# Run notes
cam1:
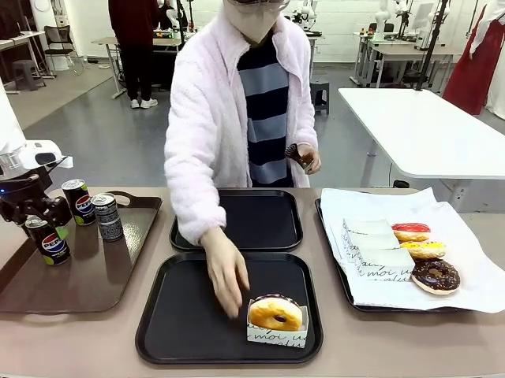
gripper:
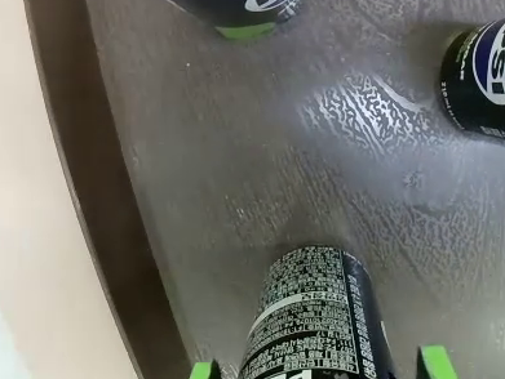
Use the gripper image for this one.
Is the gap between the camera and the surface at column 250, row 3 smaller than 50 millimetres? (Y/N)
N
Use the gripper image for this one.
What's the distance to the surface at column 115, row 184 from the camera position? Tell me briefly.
About 208 millimetres from the camera.
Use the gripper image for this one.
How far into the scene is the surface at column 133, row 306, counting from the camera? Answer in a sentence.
That's 211 millimetres.
